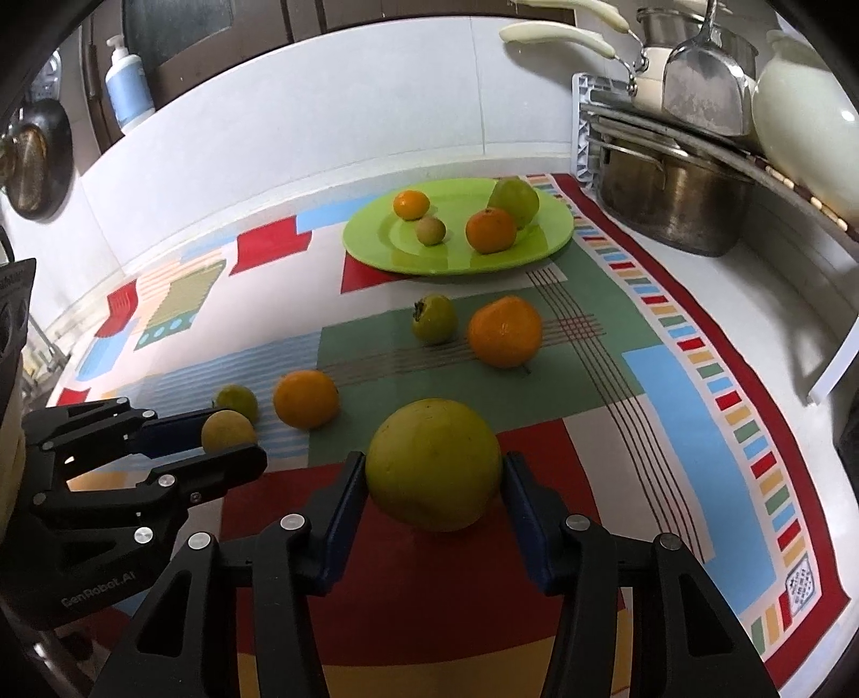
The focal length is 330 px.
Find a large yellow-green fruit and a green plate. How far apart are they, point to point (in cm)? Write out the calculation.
Large yellow-green fruit: pixel (434, 464), depth ≈ 9.8 cm
Green plate: pixel (547, 241), depth ≈ 24.4 cm
Gap in the image plane ≈ 16.1 cm
Depth gap = 24.4 − 9.8 = 14.6 cm
Total distance = √(gap in the image plane² + depth gap²) = √(16.1² + 14.6²) = 21.7 cm
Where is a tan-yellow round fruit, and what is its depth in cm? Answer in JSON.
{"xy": [225, 429], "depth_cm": 12.6}
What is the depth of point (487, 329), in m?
0.170
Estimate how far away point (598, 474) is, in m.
0.137
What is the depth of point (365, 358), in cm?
20.6
